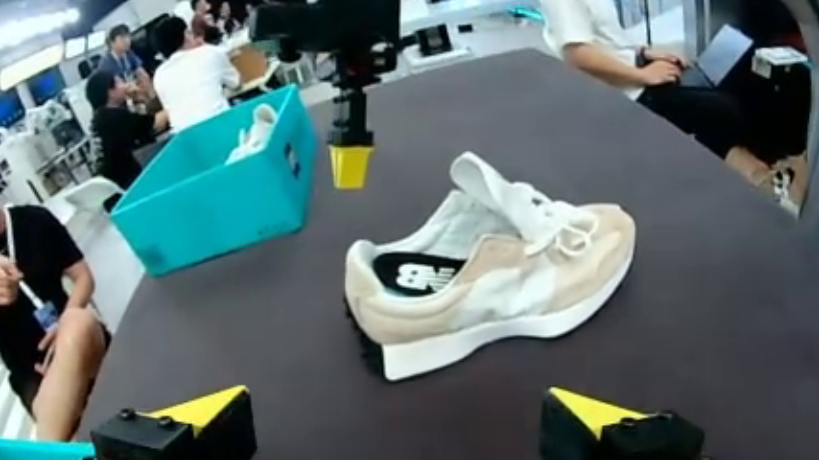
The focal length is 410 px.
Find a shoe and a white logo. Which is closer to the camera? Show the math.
Shoe: pixel (507, 261), depth ≈ 30.5 cm
White logo: pixel (422, 278), depth ≈ 34.2 cm
Depths: 30.5 < 34.2
Closer: shoe
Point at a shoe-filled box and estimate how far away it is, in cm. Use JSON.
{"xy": [196, 207], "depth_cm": 54.9}
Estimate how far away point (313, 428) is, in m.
0.336
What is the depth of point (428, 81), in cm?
101.9
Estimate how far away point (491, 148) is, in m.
0.640
